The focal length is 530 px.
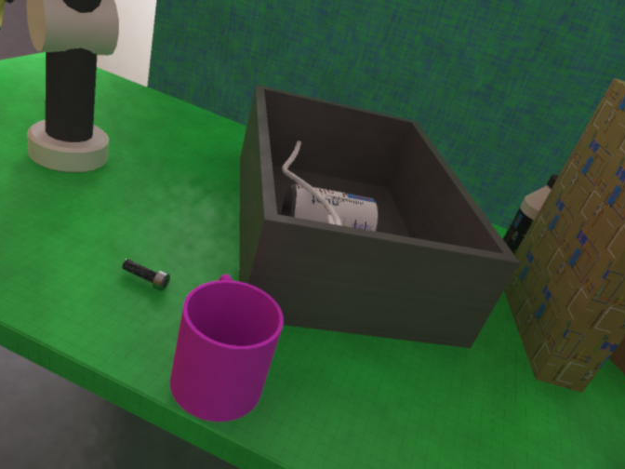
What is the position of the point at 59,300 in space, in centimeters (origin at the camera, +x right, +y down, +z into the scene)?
(-23.4, 6.1, 49.2)

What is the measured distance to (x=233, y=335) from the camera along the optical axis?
479 millimetres

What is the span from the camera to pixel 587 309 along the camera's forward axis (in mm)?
526

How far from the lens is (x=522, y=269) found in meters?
0.68

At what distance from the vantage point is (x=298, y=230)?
0.48 m

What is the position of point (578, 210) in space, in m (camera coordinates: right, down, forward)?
(0.292, -0.026, 0.588)

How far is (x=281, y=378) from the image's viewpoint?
0.48 m

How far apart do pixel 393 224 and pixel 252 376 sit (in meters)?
0.43

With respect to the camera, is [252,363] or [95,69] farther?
[95,69]

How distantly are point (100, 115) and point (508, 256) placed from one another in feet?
2.12

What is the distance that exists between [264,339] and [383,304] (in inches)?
5.66

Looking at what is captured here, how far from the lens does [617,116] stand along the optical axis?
564 millimetres

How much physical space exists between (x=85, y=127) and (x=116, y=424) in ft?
3.32

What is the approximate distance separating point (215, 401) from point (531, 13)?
983 mm

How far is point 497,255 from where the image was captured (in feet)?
1.75

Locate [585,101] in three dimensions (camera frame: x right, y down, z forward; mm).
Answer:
(551, -267, 1080)

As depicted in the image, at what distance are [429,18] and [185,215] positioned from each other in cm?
73.2

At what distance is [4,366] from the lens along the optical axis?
1.48m

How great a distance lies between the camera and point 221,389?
408mm
